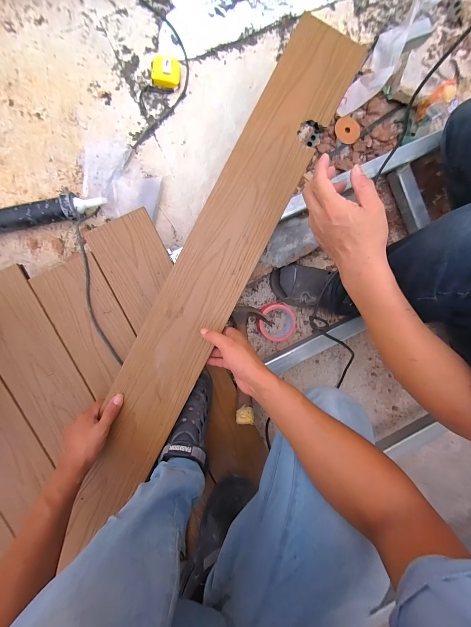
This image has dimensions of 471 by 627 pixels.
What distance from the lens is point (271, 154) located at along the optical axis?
492 mm

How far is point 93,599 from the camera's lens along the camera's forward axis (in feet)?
0.67

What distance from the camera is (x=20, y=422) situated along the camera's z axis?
558 millimetres

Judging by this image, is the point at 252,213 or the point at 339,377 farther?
the point at 339,377

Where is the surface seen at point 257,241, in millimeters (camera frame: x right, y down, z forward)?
(42, -138, 502)

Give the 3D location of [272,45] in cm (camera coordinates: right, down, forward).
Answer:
(9.7, -69.8, 67.8)

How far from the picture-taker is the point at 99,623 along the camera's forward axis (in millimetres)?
189

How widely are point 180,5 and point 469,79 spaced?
79.6cm

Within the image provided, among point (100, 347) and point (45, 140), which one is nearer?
point (100, 347)

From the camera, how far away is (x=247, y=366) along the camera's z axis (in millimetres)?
410

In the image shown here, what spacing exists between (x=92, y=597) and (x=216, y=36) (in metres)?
1.02

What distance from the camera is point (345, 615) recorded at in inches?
12.77

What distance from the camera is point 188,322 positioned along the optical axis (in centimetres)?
50.4

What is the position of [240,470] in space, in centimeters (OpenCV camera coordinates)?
(1.2, 36.5, 61.6)

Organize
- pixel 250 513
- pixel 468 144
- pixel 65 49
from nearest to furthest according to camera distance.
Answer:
pixel 250 513 → pixel 468 144 → pixel 65 49

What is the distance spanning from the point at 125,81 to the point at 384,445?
1.13 metres

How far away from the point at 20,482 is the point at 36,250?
526mm

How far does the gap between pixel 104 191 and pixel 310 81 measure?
1.690 feet

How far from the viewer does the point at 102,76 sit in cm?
63.7

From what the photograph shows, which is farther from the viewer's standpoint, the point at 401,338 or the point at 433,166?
the point at 433,166

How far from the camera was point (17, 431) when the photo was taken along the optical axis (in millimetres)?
560

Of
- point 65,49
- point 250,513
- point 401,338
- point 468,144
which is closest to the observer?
point 401,338

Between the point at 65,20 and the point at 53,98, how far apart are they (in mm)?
181
